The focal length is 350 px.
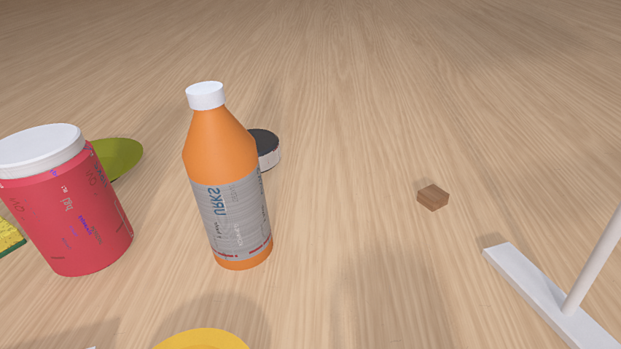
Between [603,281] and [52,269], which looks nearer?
[603,281]

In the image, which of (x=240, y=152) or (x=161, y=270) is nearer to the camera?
(x=240, y=152)

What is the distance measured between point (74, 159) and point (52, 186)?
1.17 inches

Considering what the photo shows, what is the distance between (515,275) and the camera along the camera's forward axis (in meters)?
0.32

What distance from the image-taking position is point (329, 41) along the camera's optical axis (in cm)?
106.9

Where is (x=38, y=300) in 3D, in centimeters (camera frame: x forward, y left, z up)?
(34.7, 27.1, -12.6)

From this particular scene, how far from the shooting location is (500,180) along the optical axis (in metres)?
0.46

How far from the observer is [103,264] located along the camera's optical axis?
0.37 meters

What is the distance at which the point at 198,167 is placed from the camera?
11.44 inches

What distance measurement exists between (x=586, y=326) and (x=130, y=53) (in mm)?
1260

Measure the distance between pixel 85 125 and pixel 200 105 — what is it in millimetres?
543

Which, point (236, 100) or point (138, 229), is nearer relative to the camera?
point (138, 229)

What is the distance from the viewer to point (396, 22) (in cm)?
120.8

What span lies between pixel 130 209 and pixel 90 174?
0.444 feet

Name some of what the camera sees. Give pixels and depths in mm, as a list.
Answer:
- bottle [226, 181]: 298 mm
- jar [60, 197]: 313 mm
- block [432, 197]: 413 mm

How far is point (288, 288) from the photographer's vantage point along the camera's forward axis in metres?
0.34

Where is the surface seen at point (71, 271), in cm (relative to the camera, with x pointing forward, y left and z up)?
(35.6, 24.5, -9.9)

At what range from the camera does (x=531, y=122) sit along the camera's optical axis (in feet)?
1.89
